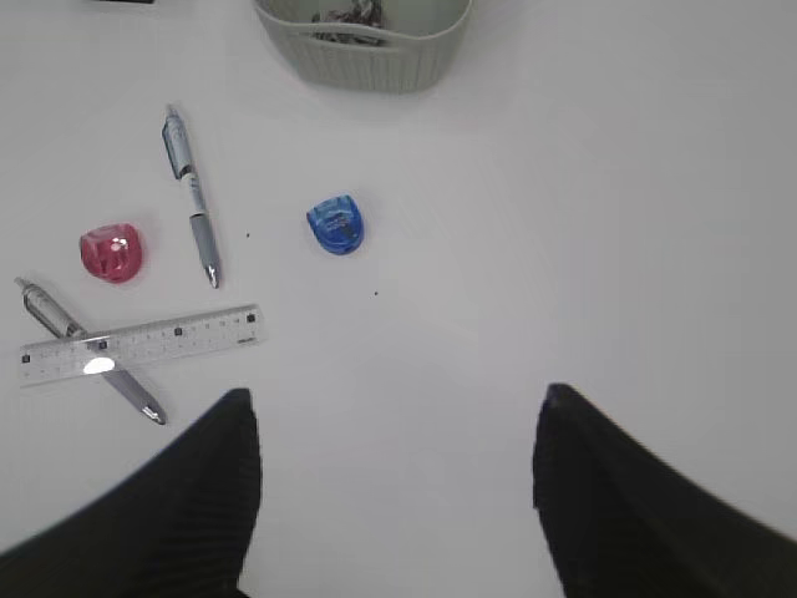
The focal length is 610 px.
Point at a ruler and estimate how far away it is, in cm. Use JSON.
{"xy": [217, 330], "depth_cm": 43.3}
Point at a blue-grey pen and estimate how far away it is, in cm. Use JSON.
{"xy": [176, 137], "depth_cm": 46.0}
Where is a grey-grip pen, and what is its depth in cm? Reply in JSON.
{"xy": [40, 304], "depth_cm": 43.2}
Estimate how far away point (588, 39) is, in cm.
49.3
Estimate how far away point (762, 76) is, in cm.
48.4
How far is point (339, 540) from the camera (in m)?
0.404
